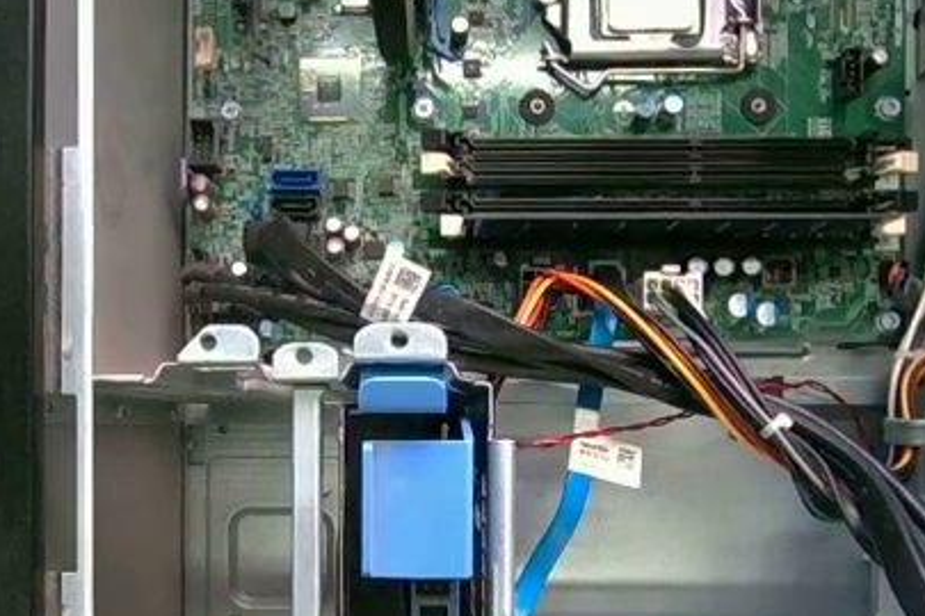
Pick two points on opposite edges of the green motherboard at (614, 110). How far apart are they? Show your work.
Physical size ≈ 24.3 cm
Endpoints: (190, 110), (905, 110)
Apparent size = 905 - 190 = 715 px
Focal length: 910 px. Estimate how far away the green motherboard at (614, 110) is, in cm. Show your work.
Distance from the camera = focal length · physical size / apparent size = 910 · 24.3 / 715 = 30.9 cm
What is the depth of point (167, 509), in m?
0.305
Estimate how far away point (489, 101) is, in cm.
30.8
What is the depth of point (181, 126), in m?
0.308
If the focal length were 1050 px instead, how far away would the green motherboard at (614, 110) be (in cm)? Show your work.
Distance from the camera = focal length · physical size / apparent size = 1050 · 24.3 / 715 = 35.7 cm
